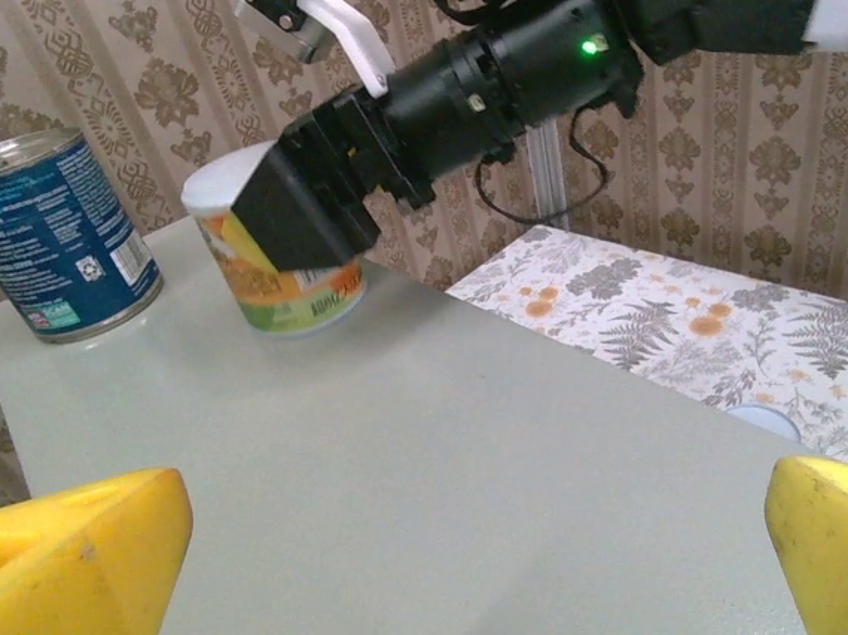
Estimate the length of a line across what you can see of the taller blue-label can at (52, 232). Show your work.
Actual span ~ 12.9 cm
Endpoints: (0, 142), (108, 329)
Span in the image = sqrt((108 - 0)**2 + (329 - 142)**2) = 216 px
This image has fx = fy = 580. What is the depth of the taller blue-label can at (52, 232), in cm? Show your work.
Distance from the camera = focal length * actual span / span in the image = 580 * 12.9 / 216 = 34.6 cm
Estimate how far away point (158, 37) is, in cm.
60.3
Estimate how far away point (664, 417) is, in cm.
22.1
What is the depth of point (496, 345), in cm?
27.8
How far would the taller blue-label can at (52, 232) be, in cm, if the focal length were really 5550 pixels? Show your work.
Distance from the camera = focal length * actual span / span in the image = 5550 * 12.9 / 216 = 331.5 cm
